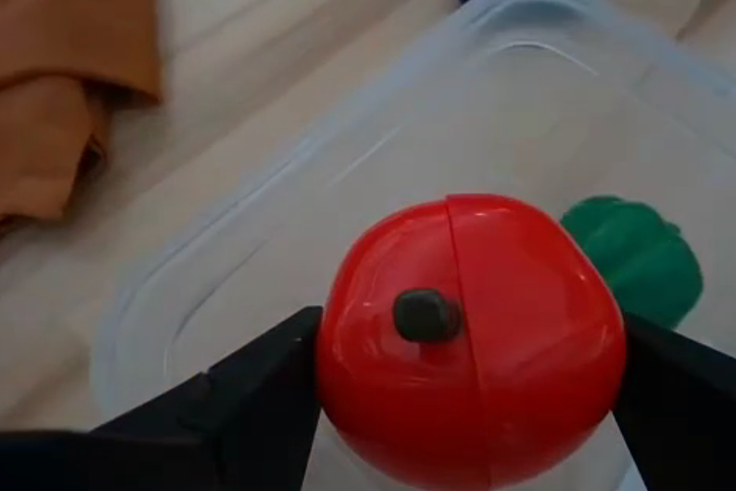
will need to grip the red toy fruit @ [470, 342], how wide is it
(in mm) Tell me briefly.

Best guess: 52 mm.

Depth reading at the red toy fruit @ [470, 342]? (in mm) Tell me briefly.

About 81 mm from the camera.

